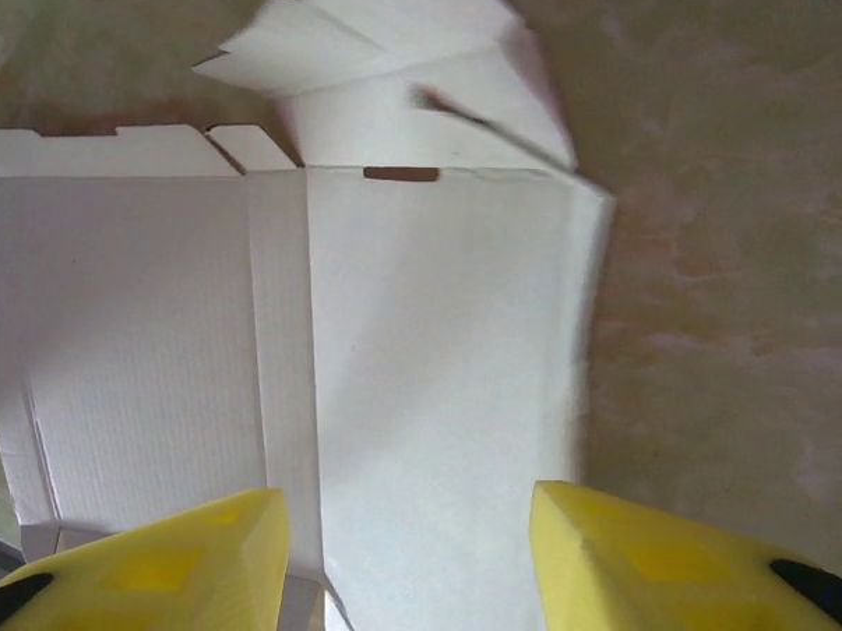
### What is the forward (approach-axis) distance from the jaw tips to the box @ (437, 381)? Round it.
~12 cm.

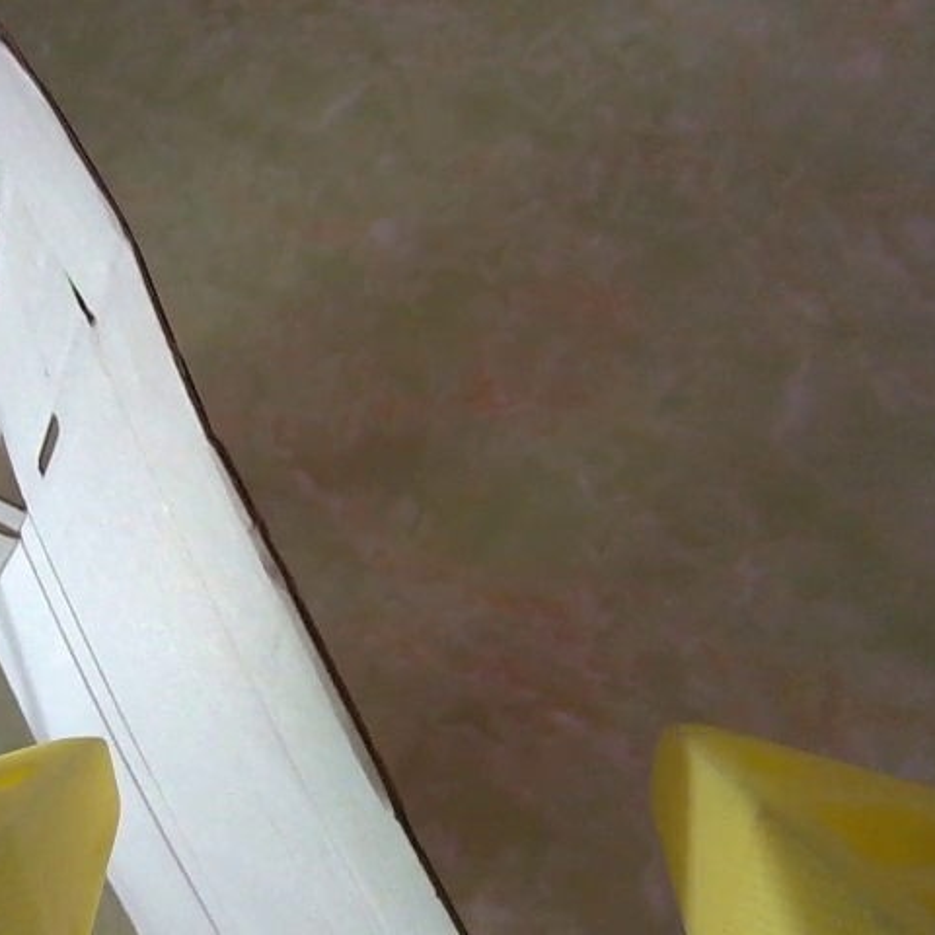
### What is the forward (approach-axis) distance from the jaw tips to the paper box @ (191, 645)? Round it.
~4 cm.

